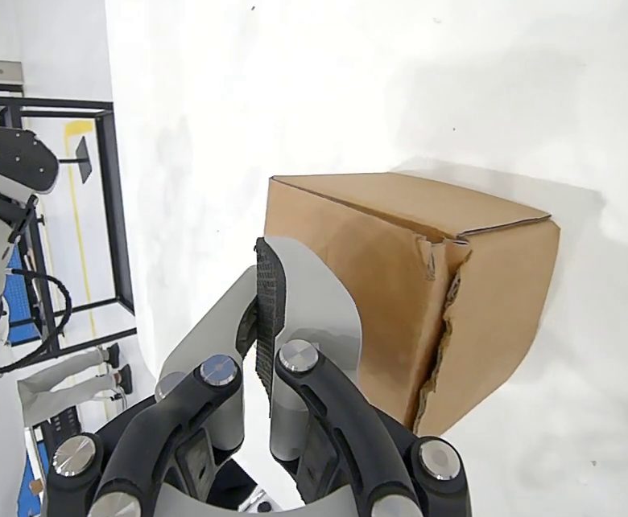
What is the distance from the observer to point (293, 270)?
4.15 inches

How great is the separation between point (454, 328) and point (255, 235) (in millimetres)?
223

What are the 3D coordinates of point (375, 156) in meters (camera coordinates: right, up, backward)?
(0.033, 0.058, -0.225)

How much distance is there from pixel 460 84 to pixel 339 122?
7.7 centimetres

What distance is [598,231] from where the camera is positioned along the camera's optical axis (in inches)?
6.13

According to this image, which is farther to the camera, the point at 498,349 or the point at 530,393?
the point at 530,393

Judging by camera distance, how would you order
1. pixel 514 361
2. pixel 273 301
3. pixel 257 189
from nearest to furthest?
pixel 273 301, pixel 514 361, pixel 257 189

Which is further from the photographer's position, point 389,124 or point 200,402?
point 389,124

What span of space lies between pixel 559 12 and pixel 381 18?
8.8cm

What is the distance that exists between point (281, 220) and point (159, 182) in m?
0.312

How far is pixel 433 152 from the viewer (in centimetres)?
20.0

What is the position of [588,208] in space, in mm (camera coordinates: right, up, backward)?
(106, 19, -157)

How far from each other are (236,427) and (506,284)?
100mm

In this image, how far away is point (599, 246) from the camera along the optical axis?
15.6 cm

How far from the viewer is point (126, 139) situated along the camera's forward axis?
450mm

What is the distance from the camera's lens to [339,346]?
0.097 m

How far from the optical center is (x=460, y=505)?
0.224 ft

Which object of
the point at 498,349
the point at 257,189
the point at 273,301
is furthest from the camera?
the point at 257,189

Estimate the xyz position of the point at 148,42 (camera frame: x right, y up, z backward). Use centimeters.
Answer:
(-16.5, 21.3, -36.5)

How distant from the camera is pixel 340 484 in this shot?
7.3cm

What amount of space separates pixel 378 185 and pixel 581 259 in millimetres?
87

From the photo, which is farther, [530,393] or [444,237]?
[530,393]

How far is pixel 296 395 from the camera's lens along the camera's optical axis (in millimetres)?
83
